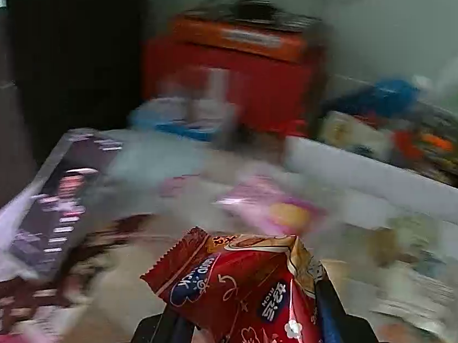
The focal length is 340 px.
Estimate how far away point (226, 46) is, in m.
0.525
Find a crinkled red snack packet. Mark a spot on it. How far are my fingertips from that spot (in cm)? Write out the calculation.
Where the fingertips would meet: pixel (249, 290), depth ~ 13.1 cm
Crinkled red snack packet: pixel (244, 290), depth ~ 10.2 cm
Ahead = object depth - fingertip depth = 10.2 - 13.1 = -2.9 cm
Right of the fingertips ~ -0.2 cm
Down from the fingertips ~ -0.8 cm
Straight-line distance = sqrt(ahead**2 + right**2 + down**2) = sqrt((-2.9)**2 + (-0.2)**2 + (-0.8)**2) = 3.0 cm
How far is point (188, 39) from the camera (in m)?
0.544
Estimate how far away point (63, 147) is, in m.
0.333
